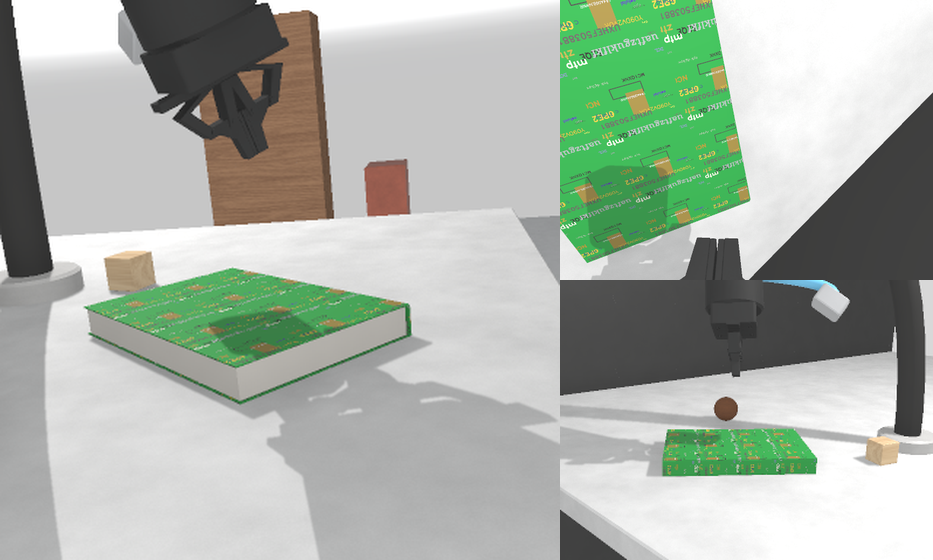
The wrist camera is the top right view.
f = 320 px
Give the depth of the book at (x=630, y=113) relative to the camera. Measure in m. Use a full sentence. Relative to the camera, the book at (x=630, y=113) sits at a depth of 0.189 m.
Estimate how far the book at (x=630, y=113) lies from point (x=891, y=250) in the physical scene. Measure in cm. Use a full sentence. distance from point (x=891, y=250) to the book at (x=630, y=113) is roughly 52.1 cm
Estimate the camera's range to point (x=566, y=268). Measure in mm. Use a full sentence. The depth of point (x=566, y=268) is 262 mm.
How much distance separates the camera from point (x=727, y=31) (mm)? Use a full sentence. Measured from the camera, point (x=727, y=31) is 205 mm away.
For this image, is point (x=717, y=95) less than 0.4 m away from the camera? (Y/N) Y
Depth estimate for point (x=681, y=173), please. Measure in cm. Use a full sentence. The depth of point (x=681, y=173) is 22.5 cm.
